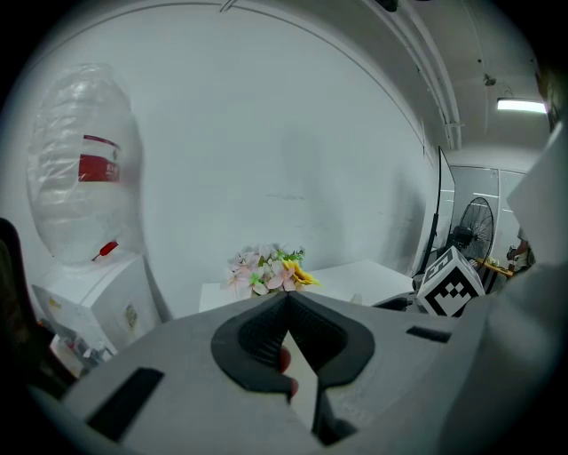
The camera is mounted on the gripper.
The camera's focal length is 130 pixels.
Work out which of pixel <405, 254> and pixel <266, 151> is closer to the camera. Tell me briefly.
Pixel <266, 151> is closest.
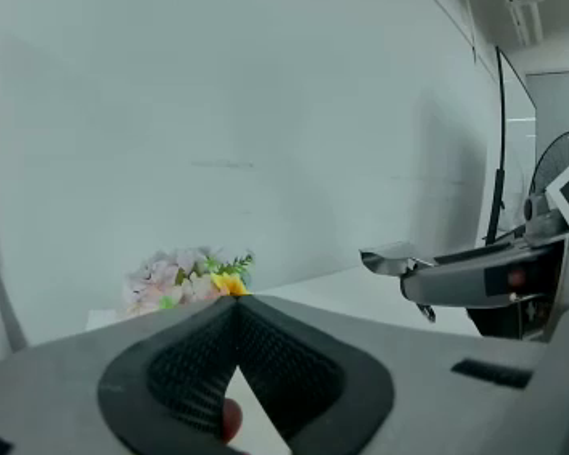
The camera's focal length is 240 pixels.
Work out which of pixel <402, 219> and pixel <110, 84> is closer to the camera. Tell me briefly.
Pixel <110, 84> is closest.
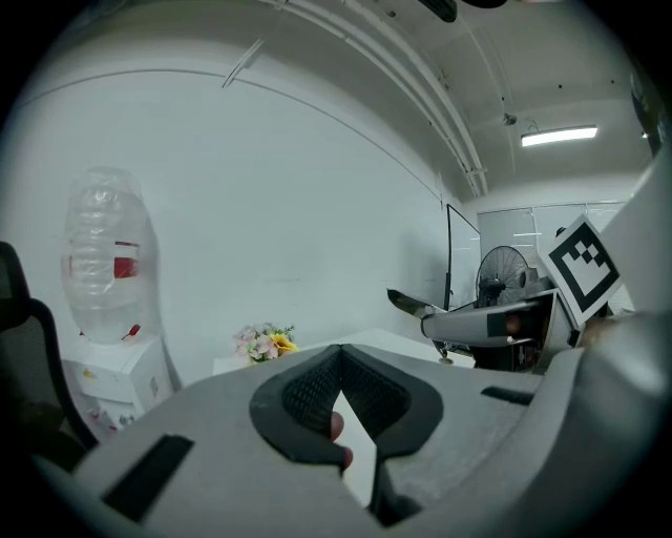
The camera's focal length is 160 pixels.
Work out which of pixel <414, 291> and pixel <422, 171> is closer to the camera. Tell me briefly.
Pixel <414, 291> is closest.
